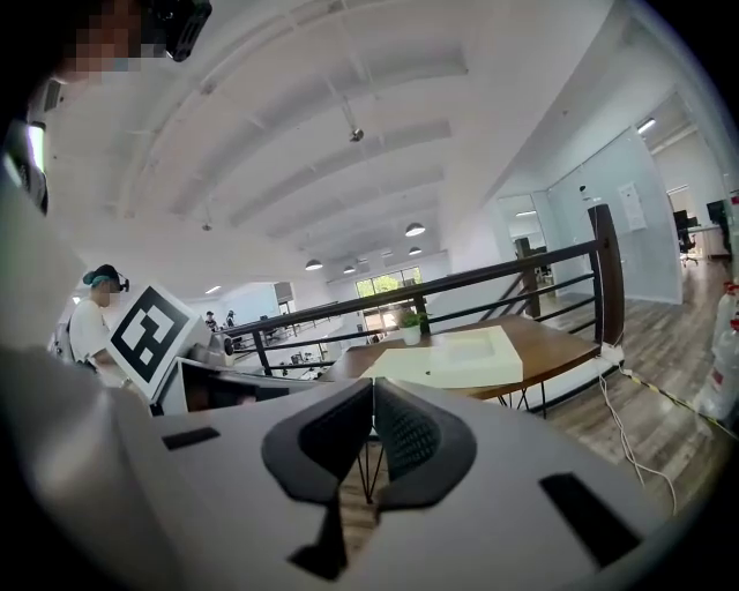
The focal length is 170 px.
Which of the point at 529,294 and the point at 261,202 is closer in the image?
the point at 529,294

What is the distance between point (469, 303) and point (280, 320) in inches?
93.96

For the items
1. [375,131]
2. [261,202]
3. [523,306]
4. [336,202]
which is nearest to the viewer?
[523,306]

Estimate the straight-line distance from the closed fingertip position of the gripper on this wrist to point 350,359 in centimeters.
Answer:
81.1

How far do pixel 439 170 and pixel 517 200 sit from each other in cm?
195.5

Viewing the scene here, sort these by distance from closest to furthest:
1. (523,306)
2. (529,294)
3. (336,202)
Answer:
(529,294) < (523,306) < (336,202)

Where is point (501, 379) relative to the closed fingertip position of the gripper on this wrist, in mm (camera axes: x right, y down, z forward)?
(329, 162, 252)

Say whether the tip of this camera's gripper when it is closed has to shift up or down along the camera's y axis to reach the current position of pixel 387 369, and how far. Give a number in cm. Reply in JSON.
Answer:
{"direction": "down", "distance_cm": 24.1}

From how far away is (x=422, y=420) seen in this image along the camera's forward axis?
0.208 feet

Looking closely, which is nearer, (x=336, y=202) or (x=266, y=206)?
(x=266, y=206)

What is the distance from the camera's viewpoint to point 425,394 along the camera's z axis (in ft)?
0.262

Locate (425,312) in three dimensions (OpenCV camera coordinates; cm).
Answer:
(31.2, 10.9, 103.1)

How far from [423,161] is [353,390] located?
4.511m

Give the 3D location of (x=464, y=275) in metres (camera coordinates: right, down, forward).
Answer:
(0.533, -0.111, 0.958)

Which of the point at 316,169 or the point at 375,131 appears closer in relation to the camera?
the point at 375,131

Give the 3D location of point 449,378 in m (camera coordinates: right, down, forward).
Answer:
(0.205, 0.227, 0.426)

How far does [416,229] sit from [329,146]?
9.477 ft

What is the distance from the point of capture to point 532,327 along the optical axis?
58.7cm

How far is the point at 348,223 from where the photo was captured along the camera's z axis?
5238 millimetres

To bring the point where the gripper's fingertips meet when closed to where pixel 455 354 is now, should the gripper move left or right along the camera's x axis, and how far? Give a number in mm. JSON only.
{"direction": "right", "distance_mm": 316}

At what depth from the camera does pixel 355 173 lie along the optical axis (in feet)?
10.975

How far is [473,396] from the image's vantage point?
0.371 metres

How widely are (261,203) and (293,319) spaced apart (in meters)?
3.732

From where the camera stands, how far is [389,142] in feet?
8.862

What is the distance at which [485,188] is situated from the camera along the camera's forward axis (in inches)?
94.21

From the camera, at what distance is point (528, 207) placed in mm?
2871

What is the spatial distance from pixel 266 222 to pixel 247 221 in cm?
49.6
